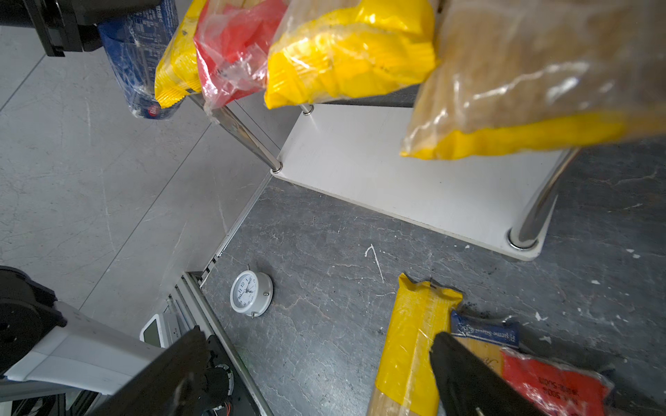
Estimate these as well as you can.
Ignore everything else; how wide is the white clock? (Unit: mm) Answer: I'd estimate 94 mm.
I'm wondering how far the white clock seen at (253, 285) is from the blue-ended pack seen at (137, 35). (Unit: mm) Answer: It comes to 414 mm.
